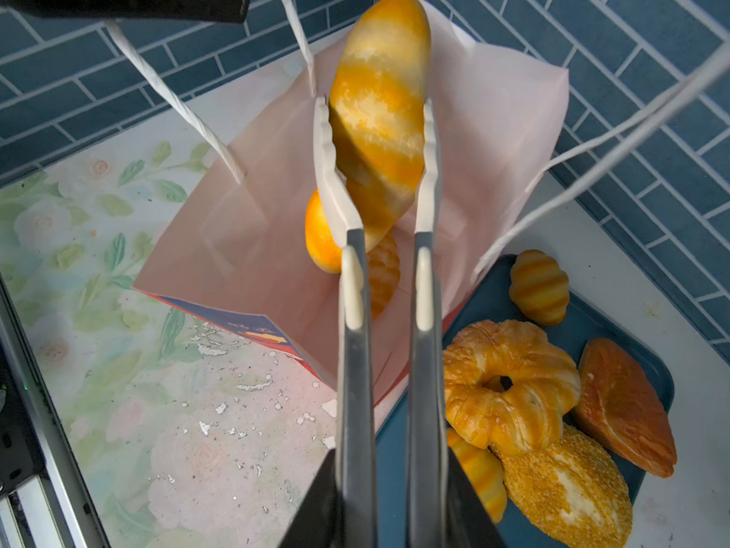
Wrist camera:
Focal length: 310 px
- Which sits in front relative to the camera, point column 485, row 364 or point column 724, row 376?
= point column 485, row 364
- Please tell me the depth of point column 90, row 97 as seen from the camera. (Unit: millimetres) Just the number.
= 489
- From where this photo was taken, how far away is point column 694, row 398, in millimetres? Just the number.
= 369
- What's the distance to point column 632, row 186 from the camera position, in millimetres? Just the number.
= 394
